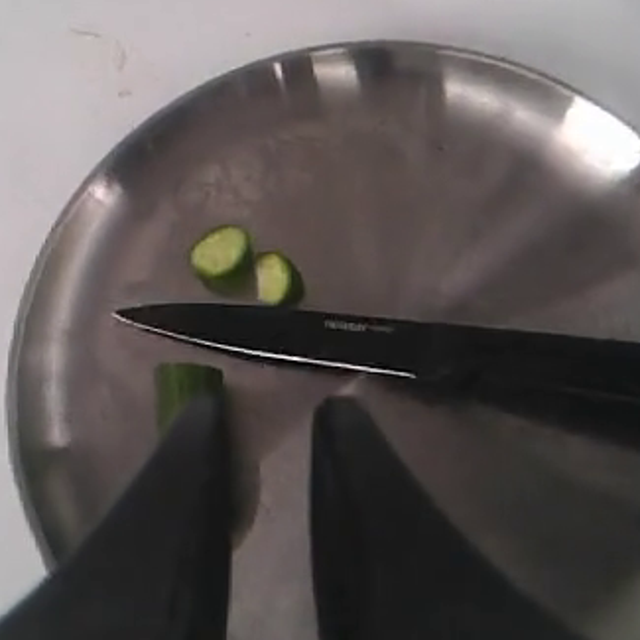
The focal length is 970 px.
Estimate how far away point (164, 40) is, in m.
0.43
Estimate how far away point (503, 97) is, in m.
0.39
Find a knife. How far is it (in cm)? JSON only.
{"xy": [446, 355], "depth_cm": 32.6}
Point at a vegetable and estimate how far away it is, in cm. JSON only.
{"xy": [280, 286], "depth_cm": 35.4}
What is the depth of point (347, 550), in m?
0.08
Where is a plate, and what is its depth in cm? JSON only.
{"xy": [442, 184], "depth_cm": 37.8}
